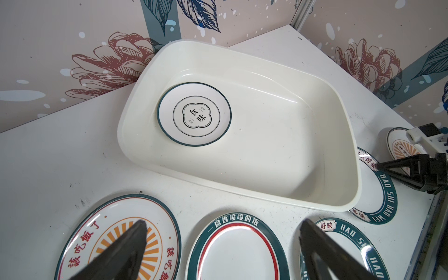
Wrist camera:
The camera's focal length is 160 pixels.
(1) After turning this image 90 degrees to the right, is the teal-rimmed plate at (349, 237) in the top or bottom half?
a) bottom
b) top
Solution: a) bottom
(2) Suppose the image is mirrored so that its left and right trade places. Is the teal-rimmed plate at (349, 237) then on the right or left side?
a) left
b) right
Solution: a) left
